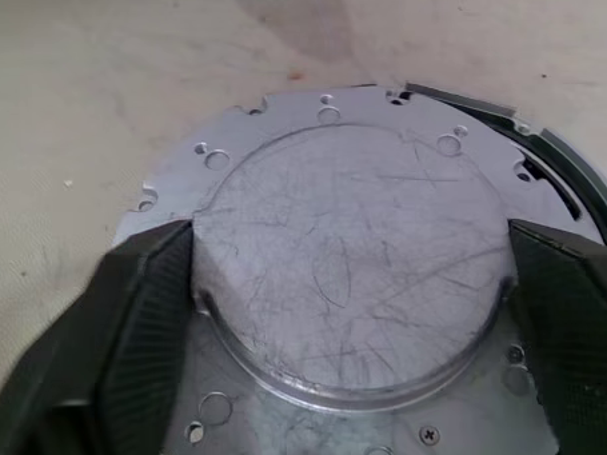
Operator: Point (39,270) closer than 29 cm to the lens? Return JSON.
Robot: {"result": true}
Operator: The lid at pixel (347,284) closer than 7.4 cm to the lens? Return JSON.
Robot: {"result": false}
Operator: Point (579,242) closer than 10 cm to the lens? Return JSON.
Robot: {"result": true}
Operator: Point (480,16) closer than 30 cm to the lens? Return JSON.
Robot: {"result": true}
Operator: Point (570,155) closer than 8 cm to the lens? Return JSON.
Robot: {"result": false}
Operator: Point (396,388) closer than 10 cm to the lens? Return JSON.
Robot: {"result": true}
